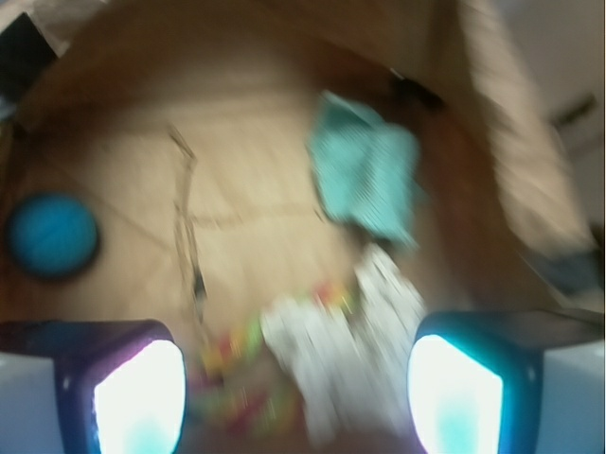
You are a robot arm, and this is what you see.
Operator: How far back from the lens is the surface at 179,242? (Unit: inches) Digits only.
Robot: 7.1
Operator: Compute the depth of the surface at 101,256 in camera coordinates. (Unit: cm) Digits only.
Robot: 17.1
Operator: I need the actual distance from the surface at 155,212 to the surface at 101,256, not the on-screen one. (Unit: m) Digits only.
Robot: 0.038
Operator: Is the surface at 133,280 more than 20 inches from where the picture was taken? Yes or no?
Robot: No.
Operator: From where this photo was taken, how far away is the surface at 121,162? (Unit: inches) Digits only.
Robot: 7.2
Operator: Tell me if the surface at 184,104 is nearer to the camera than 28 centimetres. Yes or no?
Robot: Yes.
